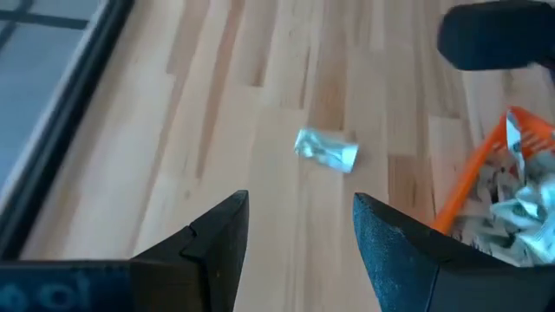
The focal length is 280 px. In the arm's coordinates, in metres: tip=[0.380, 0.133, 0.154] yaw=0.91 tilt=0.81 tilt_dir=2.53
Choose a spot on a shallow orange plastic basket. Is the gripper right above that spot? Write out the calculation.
Shallow orange plastic basket: at (536, 130)
Where the gripper would land: (300, 256)
Gap right in the picture ≈ 0.204 m
Gap up in the picture ≈ 0.096 m
Picture right, in the arm's axes = (cos(yaw), sin(yaw)) = (cos(0.91), sin(0.91)) = (0.614, 0.790)
Picture up, in the arm's axes = (-sin(yaw), cos(yaw)) = (-0.790, 0.614)
Move = gap right · picture right + gap up · picture up = 0.204 · (0.614, 0.790) + 0.096 · (-0.790, 0.614) = (0.049, 0.220) m
Target = tip + move = (0.380, 0.133) + (0.049, 0.220) = (0.429, 0.353) m
Length of the move = √(0.049² + 0.220²) = 0.225 m
Lined up (within 0.02 m)? 0.225 ≥ 0.02, so no
